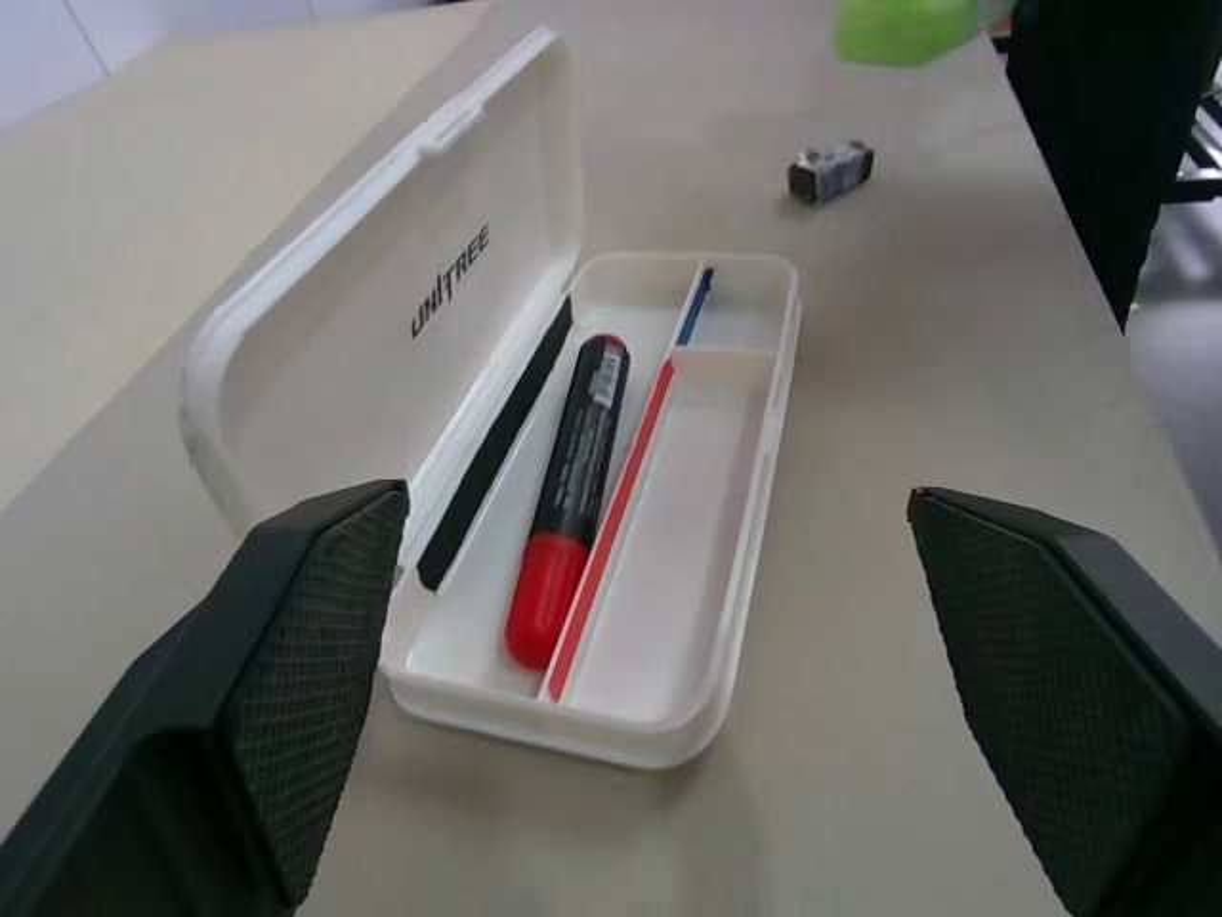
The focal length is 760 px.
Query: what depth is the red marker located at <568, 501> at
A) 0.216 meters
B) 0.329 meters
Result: A
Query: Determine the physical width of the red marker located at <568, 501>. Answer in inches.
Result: 0.7 inches
